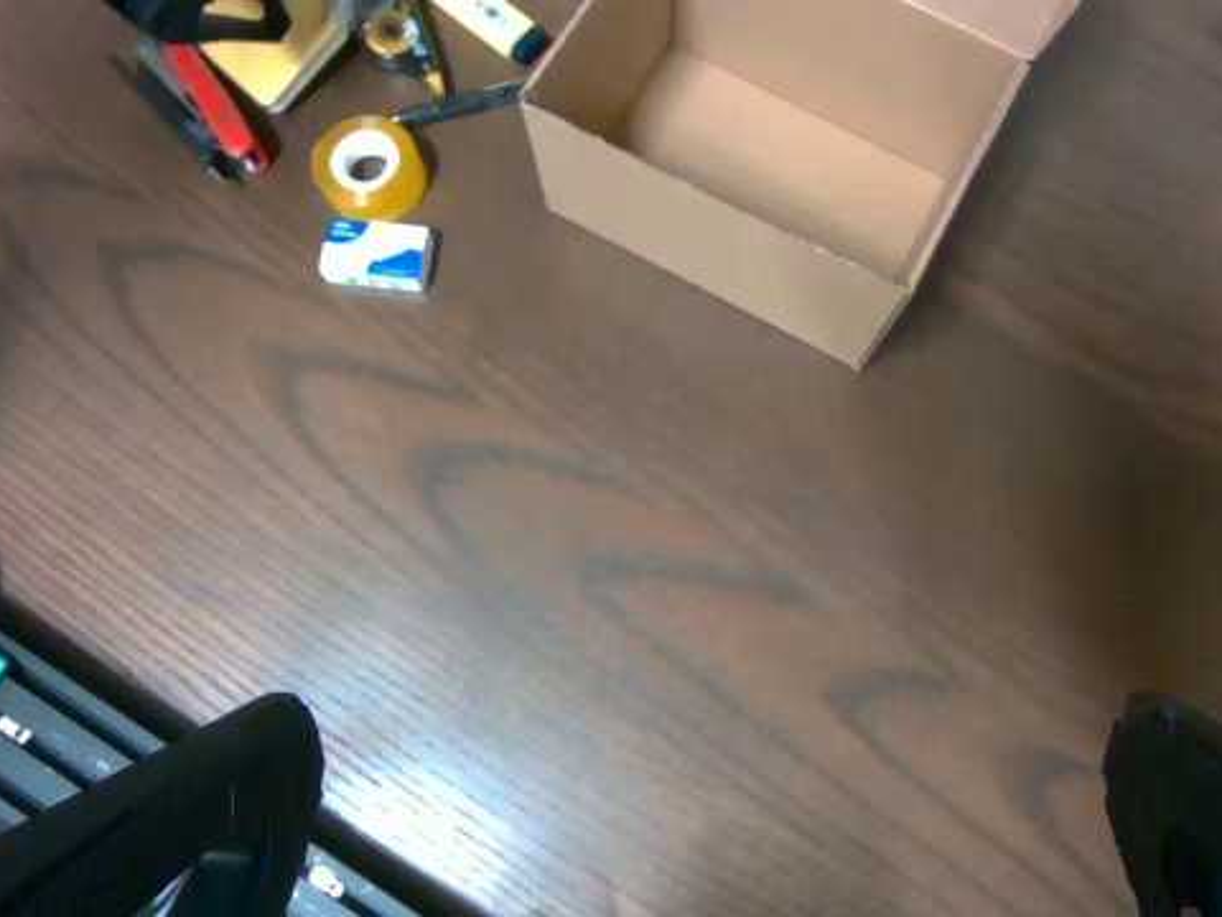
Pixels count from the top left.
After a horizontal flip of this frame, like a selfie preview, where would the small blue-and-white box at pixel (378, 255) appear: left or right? Right.
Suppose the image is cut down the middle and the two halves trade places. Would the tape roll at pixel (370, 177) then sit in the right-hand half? Yes.
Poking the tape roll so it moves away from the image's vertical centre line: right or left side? Right.
